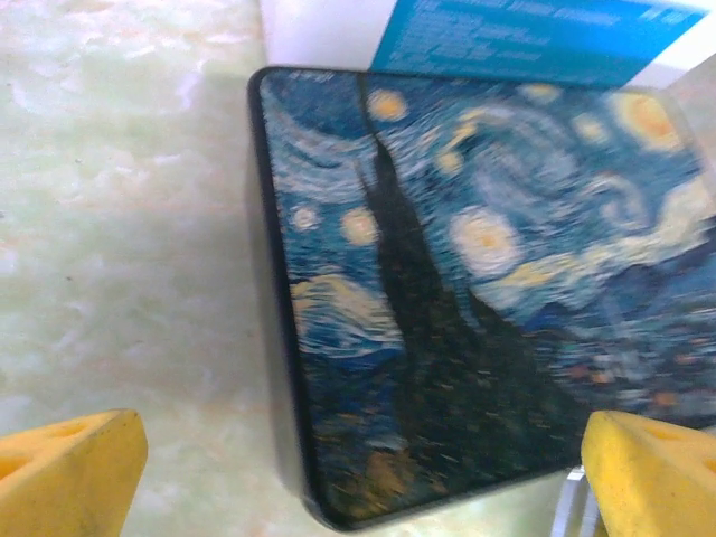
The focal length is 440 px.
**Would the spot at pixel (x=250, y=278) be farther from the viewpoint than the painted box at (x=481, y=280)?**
yes

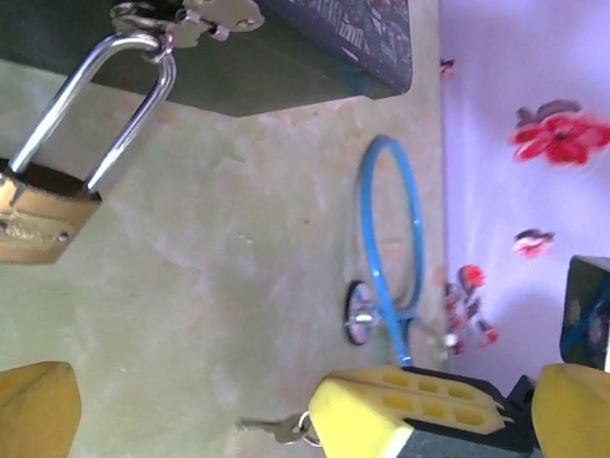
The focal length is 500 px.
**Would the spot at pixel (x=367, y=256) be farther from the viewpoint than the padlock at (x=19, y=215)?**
yes

